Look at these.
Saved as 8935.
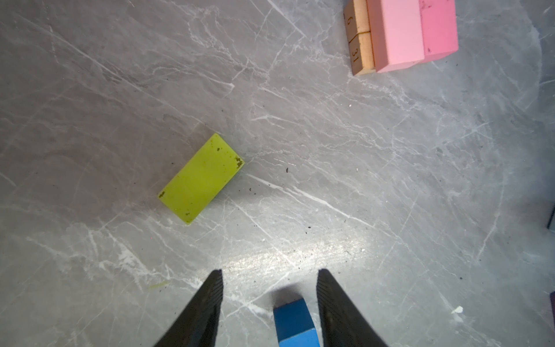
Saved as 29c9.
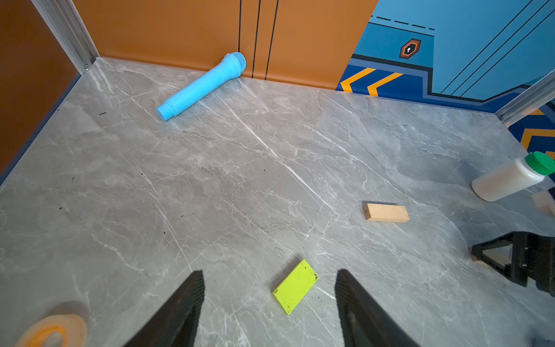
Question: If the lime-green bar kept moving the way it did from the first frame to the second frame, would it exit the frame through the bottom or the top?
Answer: The bottom

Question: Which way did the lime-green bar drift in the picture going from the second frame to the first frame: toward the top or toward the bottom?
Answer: Toward the top

